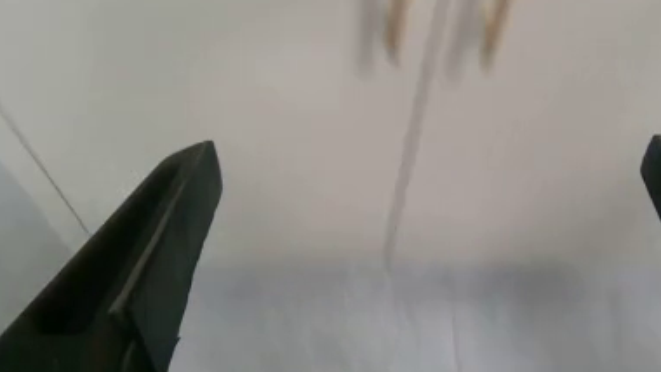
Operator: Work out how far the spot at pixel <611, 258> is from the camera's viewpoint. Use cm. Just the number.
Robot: 80.1
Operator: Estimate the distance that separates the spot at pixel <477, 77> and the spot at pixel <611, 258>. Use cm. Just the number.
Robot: 47.3
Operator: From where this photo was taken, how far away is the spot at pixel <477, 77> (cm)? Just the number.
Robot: 48.4
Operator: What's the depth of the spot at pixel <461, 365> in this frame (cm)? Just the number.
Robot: 86.4
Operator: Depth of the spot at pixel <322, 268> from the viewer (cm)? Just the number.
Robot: 79.8
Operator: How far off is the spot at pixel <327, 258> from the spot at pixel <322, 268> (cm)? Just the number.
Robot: 3.3
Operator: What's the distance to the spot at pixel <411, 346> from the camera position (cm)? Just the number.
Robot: 87.7
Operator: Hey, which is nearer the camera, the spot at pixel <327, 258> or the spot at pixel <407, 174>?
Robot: spot at pixel <407, 174>
